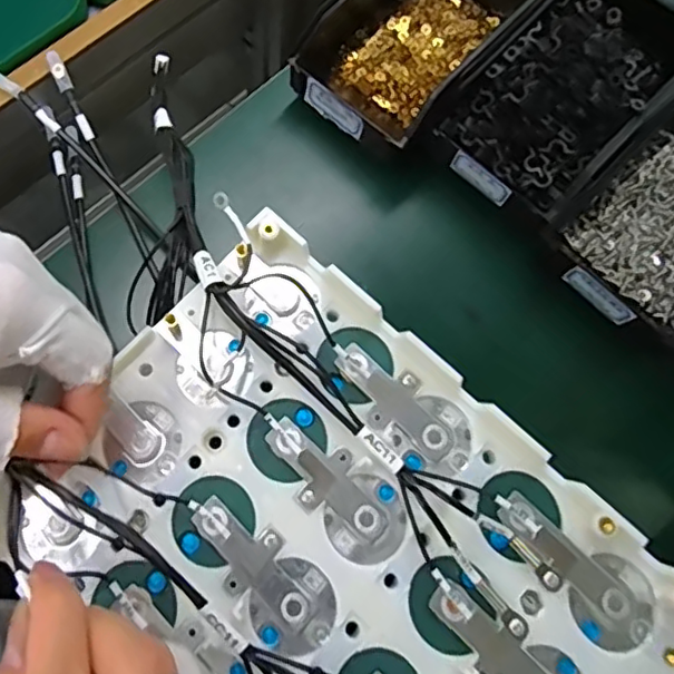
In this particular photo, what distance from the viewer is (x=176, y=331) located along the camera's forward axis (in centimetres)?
29.3

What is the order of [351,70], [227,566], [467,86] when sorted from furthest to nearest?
[351,70], [467,86], [227,566]

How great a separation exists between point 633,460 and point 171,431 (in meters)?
0.323

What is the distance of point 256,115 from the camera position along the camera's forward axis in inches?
18.93

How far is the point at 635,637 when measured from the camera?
28.8 cm

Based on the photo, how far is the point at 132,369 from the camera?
285mm

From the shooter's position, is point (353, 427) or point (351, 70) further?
point (351, 70)

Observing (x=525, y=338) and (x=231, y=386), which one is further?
(x=525, y=338)

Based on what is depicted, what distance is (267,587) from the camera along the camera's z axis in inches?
10.73

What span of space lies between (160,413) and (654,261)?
31.4 cm

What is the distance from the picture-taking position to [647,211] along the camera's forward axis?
0.442 metres

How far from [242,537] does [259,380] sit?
2.40 inches

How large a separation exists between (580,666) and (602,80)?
330mm

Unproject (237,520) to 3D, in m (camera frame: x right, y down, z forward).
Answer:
(-0.041, 0.070, 0.277)

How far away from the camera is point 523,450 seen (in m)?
0.291

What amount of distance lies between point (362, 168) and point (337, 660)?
320 mm

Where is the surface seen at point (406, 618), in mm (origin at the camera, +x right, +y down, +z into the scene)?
(23, 102, 277)

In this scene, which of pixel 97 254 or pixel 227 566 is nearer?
pixel 227 566

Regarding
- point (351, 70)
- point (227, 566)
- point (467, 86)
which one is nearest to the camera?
point (227, 566)

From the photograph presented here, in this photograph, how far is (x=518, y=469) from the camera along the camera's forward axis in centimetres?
29.4

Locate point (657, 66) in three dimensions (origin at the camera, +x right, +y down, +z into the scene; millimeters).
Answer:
(208, -179, 447)

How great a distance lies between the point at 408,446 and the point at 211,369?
0.287 ft

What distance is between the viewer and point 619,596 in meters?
0.288
